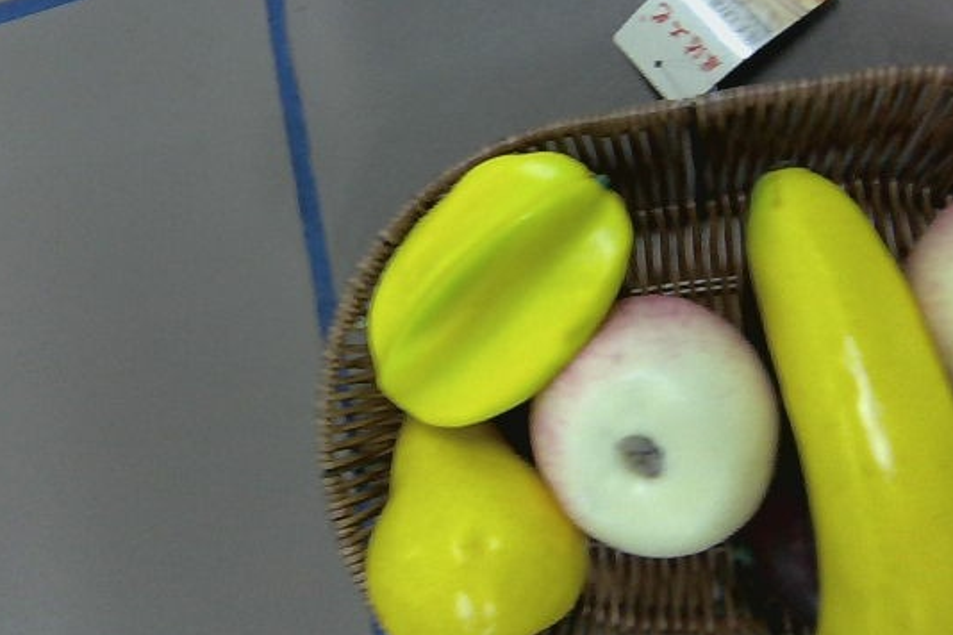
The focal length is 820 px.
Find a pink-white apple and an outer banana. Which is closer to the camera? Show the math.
Pink-white apple: at (654, 434), depth ~ 24.7 cm
Outer banana: at (877, 416), depth ~ 22.0 cm
Compare the depths: 22.0 < 24.7
Closer: outer banana
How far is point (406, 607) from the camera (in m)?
0.269
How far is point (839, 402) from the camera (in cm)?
22.5
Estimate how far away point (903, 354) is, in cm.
22.6
